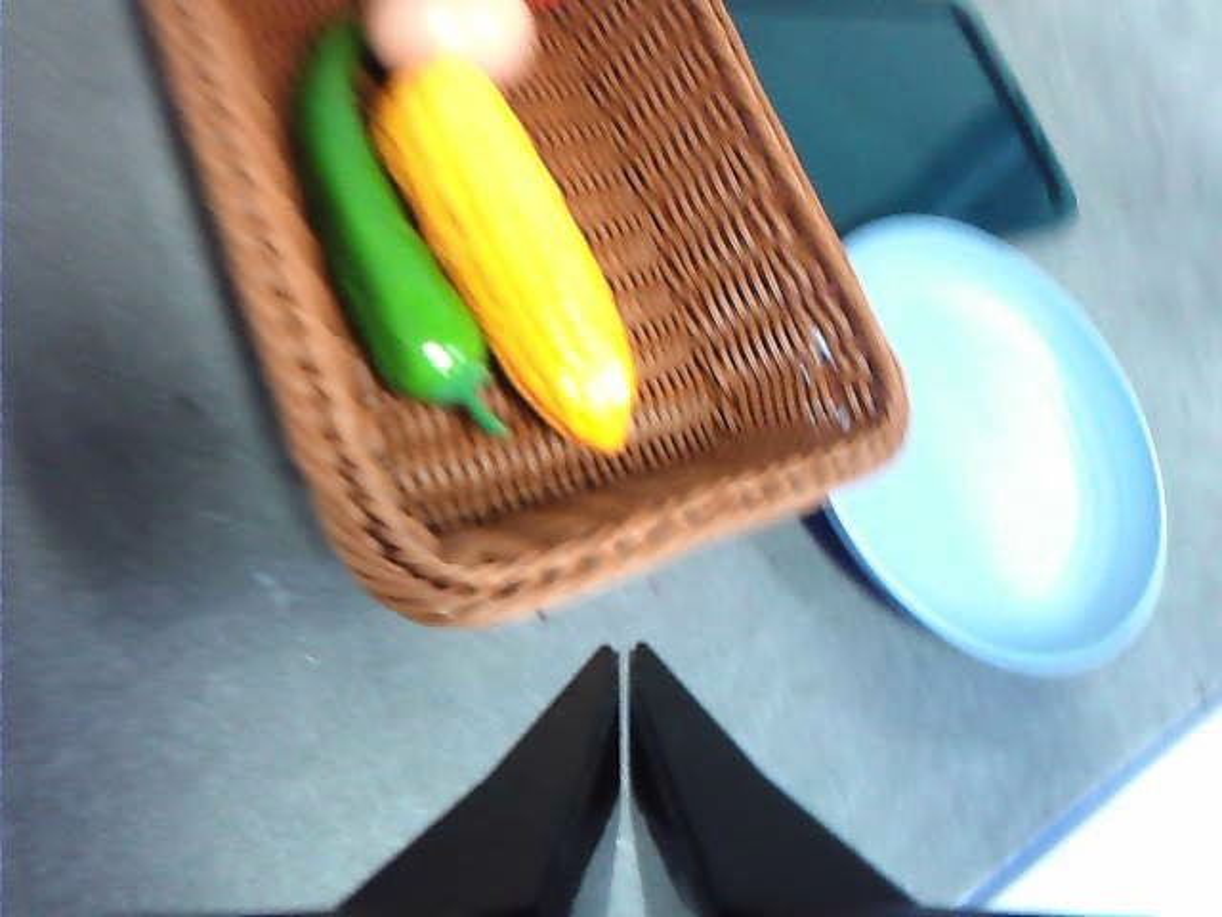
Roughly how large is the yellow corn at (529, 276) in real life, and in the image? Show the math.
Real span ~ 13.8 cm
Edge pixels: (411, 74), (624, 440)
Span in the image = sqrt((624 - 411)**2 + (440 - 74)**2) = 423 px
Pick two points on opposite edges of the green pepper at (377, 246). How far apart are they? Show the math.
Real span ~ 2.9 cm
Edge pixels: (328, 267), (415, 231)
Span in the image = sqrt((415 - 328)**2 + (267 - 231)**2) = 94 px
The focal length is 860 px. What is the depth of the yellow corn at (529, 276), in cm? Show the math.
Depth = focal length * real span / span in the image = 860 * 13.8 / 423 = 28.1 cm
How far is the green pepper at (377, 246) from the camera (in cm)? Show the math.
Depth = focal length * real span / span in the image = 860 * 2.9 / 94 = 26.5 cm
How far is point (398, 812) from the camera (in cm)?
25.3
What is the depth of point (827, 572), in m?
0.345
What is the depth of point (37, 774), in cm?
22.2
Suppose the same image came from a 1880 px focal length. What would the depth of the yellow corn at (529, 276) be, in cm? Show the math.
Depth = focal length * real span / span in the image = 1880 * 13.8 / 423 = 61.3 cm
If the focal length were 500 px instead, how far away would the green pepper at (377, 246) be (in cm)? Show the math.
Depth = focal length * real span / span in the image = 500 * 2.9 / 94 = 15.4 cm
